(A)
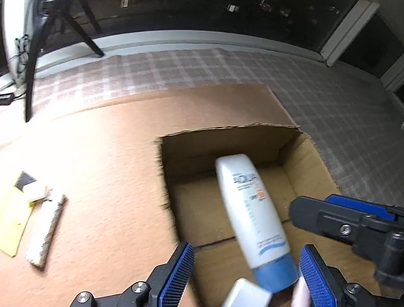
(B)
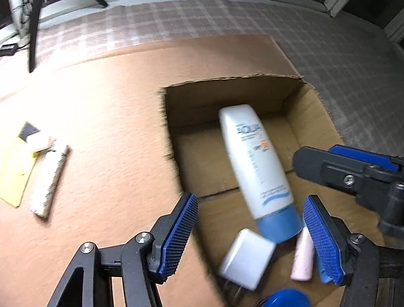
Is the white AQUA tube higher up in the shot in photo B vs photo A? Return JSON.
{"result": "yes"}
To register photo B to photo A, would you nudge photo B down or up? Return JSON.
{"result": "down"}
